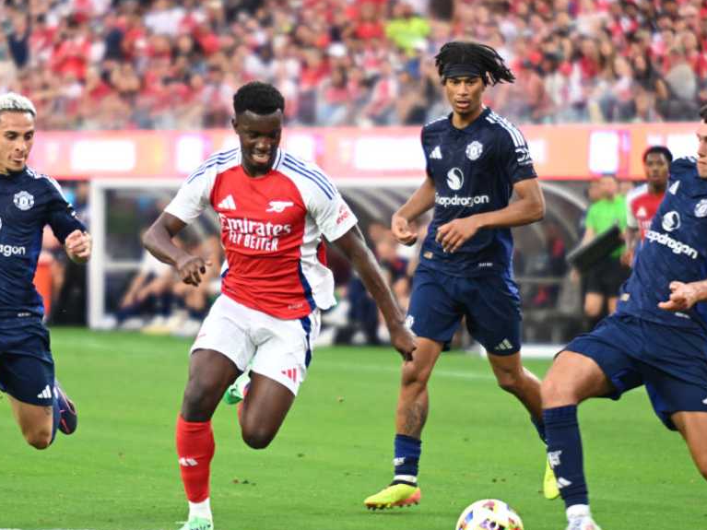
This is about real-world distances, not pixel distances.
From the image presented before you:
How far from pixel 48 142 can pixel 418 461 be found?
37.4 m

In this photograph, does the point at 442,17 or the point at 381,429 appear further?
the point at 442,17

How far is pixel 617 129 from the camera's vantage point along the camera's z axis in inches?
1808

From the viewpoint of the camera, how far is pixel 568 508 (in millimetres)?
15405

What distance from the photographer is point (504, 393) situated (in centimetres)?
3602

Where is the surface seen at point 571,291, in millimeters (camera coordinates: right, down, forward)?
(3021, 371, 48367)

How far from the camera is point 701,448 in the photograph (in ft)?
51.0

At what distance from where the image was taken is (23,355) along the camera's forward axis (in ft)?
62.0

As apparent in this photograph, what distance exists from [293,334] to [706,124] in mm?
2549

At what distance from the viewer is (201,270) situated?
1594 centimetres

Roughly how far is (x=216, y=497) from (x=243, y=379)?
113 inches

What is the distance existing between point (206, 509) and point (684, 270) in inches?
100

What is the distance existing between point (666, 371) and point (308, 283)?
2592 millimetres

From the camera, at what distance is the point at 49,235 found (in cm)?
5783

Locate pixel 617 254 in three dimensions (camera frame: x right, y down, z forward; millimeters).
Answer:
(2864, -110, 37839)

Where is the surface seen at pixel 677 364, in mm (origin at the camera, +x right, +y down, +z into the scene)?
(1463, 449, 15697)

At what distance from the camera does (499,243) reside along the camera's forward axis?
67.2ft

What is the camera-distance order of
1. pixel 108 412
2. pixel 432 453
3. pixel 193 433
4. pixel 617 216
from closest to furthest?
pixel 193 433, pixel 432 453, pixel 108 412, pixel 617 216

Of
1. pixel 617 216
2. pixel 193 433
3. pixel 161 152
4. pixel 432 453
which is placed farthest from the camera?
pixel 161 152

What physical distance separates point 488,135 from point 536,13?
33.7 meters

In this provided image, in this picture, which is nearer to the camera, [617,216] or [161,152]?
[617,216]

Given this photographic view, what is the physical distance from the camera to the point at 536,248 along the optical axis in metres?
49.6

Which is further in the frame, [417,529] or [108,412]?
[108,412]
